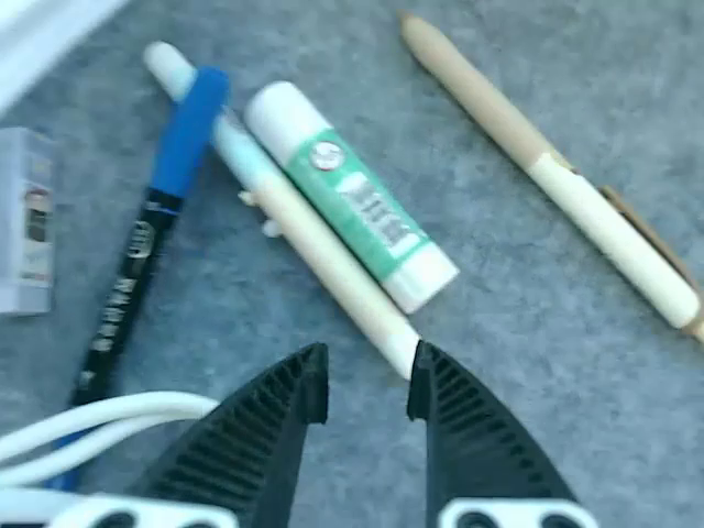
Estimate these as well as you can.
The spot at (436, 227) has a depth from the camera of 6 inches.
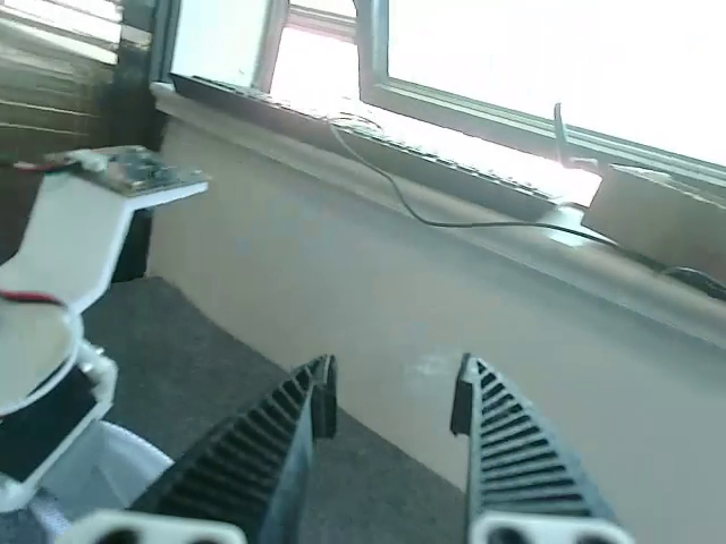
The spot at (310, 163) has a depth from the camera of 20 inches.
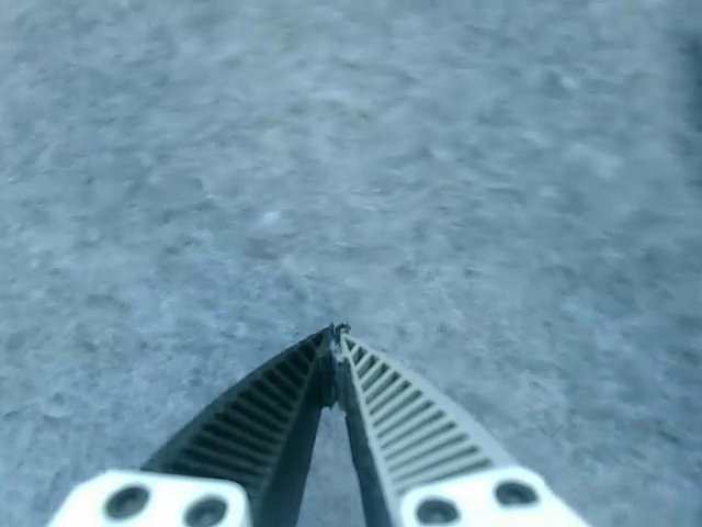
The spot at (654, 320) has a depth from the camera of 5 inches.
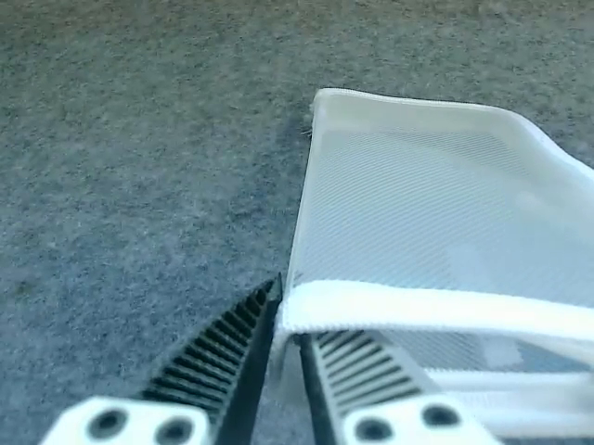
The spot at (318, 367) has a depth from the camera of 4 inches.
